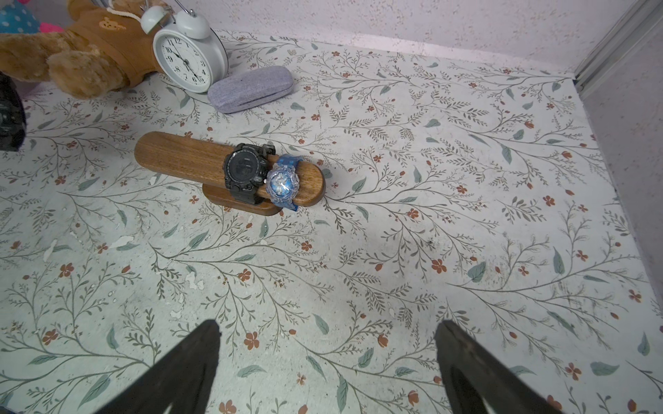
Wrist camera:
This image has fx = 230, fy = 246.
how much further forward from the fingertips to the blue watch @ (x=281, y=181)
179 mm
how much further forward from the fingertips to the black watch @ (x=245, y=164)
199 mm
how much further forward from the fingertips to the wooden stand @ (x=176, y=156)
228 mm
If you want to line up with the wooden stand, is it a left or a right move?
Left
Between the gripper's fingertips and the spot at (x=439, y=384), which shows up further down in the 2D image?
The spot at (x=439, y=384)
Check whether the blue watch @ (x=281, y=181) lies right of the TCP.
Nope
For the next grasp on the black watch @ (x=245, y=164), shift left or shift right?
Left
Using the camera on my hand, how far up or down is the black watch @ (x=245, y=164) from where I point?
Up by 4 mm
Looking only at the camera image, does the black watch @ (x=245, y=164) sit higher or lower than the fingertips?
Higher
